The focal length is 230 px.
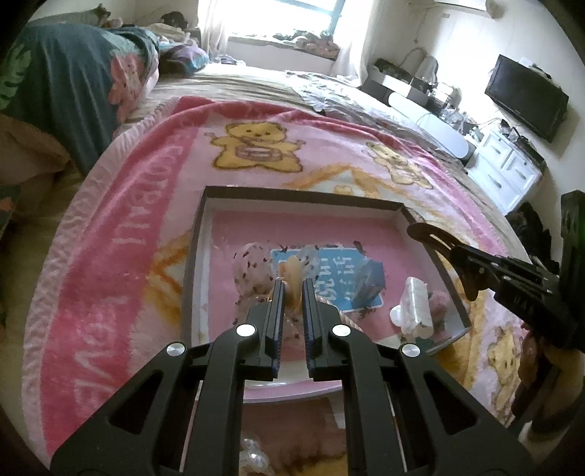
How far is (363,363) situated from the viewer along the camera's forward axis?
0.198 feet

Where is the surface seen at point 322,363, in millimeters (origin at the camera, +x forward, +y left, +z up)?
(65, -10, -43)

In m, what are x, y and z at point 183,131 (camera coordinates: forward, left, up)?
(0.393, 0.224, 0.209)

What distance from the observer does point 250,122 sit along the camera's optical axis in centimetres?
48.1

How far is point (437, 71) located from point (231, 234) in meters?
2.828

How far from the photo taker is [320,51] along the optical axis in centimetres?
202.4

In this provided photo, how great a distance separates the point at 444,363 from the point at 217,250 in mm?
305

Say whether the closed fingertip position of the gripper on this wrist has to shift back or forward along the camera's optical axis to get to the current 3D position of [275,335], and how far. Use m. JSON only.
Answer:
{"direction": "back", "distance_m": 0.053}

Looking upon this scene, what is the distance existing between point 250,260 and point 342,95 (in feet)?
4.027

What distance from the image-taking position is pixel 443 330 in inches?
8.80

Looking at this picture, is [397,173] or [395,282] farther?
[397,173]

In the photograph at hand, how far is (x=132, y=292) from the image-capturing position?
179 millimetres

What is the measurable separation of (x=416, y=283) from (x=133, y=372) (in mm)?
301

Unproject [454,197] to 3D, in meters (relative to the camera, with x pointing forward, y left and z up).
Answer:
(0.538, -0.482, 0.108)

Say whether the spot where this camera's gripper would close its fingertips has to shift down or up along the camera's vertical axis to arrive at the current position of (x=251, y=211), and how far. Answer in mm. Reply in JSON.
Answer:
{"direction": "up", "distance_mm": 63}

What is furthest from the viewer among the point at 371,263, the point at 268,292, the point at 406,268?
the point at 406,268

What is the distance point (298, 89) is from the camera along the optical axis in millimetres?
892

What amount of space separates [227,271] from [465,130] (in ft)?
7.042

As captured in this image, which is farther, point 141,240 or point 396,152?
point 396,152

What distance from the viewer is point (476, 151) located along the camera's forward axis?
1223mm

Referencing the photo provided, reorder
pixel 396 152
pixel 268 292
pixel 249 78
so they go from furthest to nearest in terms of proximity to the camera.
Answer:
pixel 249 78, pixel 396 152, pixel 268 292

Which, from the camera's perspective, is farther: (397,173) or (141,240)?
(397,173)

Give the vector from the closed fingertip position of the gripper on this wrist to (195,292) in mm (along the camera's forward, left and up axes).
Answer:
(52, 86, -17)

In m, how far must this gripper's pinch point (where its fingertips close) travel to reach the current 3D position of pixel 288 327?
0.063

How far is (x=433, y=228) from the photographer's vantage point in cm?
19.2

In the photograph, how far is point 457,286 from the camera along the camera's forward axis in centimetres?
29.4

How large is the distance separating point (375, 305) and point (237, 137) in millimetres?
395
